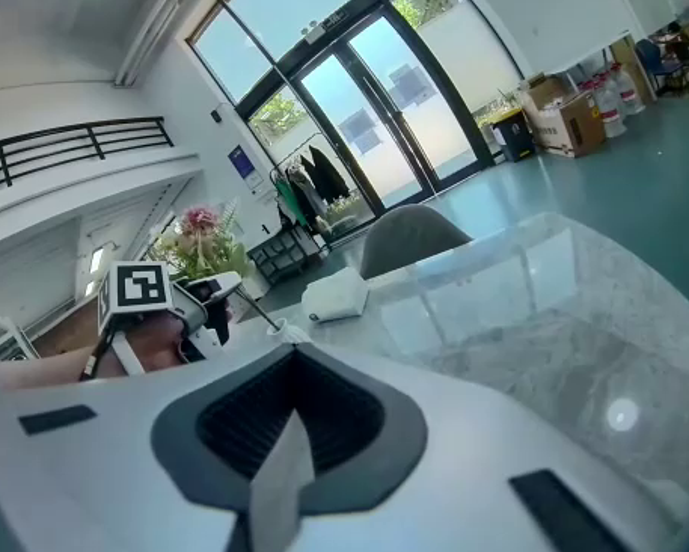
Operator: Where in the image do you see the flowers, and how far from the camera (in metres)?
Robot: (198, 230), 0.30 metres
